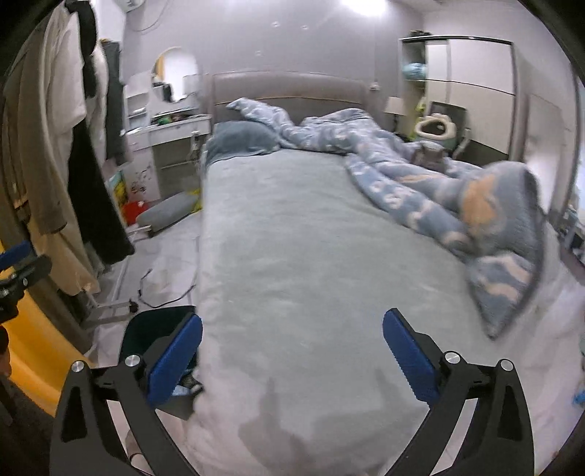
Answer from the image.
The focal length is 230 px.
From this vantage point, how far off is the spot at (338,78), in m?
1.69 metres

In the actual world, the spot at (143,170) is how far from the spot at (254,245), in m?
1.59 metres

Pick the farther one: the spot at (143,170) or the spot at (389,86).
The spot at (389,86)

